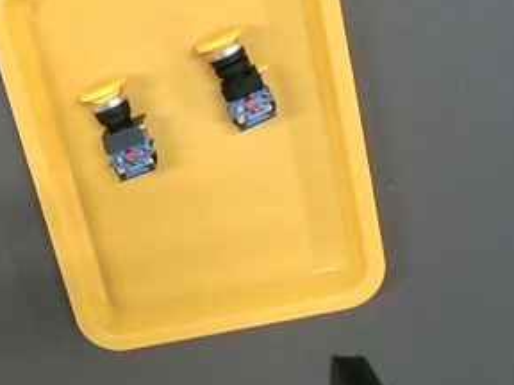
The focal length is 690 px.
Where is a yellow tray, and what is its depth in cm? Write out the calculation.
Position in the image: (248, 229)
Endpoints: (30, 172), (353, 95)
Span in pixels = √((353 − 30)² + (172 − 95)²) = 332 px
Actual span ≈ 26.2 cm
Distance = focal length × actual span ÷ span in pixels = 690 × 26.2 ÷ 332 = 54.5 cm
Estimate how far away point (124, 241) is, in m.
0.601
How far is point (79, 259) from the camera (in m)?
0.586
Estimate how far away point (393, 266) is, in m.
0.594
